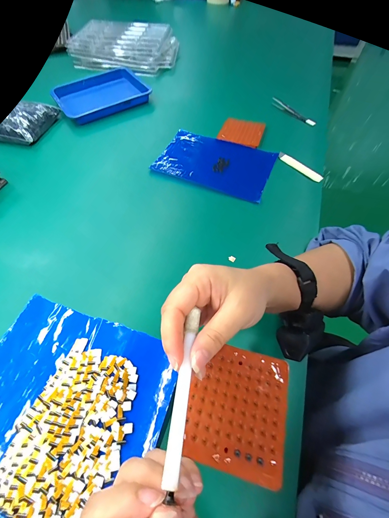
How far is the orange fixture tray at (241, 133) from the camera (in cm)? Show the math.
Edges: (222, 126), (262, 136)
Physical size ≈ 8.8 cm
Size in pixels = sqrt((262 - 222)^2 + (136 - 126)^2) = 41 px
Focal length ≈ 230 px
Distance from the camera = focal length * physical size / size in pixels = 230 * 8.8 / 41 = 49.4 cm
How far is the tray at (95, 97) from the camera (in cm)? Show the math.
Edges: (60, 109), (142, 81)
Physical size ≈ 21.9 cm
Size in pixels = sqrt((142 - 60)^2 + (109 - 81)^2) = 87 px
Distance from the camera = focal length * physical size / size in pixels = 230 * 21.9 / 87 = 57.9 cm
